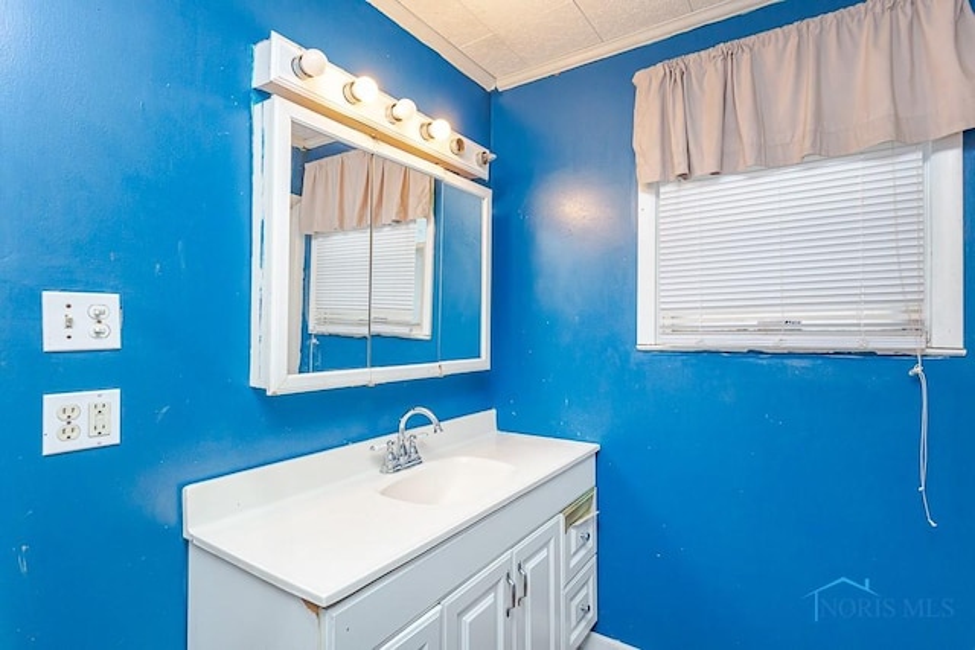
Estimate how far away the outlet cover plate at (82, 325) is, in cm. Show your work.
Opposite edges: (42, 321), (122, 321)
Physical size: about 16.1 cm
Size in the image = 122 - 42 = 80 px
Focal length: about 490 px
Depth = focal length * physical size / size in the image = 490 * 16.1 / 80 = 98.6 cm
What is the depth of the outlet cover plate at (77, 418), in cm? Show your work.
Opposite edges: (42, 422), (120, 422)
Physical size: about 15.8 cm
Size in the image = 120 - 42 = 78 px
Depth = focal length * physical size / size in the image = 490 * 15.8 / 78 = 99.3 cm
